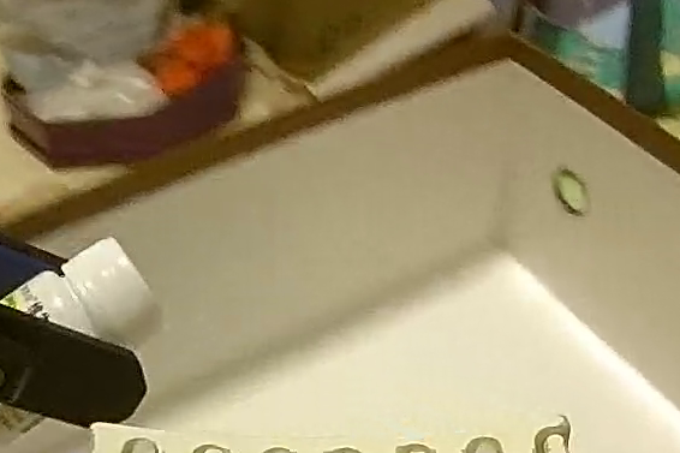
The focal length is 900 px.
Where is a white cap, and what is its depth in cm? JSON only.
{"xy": [120, 305], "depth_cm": 17.9}
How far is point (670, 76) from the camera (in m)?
0.460
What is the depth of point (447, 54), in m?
0.348
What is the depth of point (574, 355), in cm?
37.7
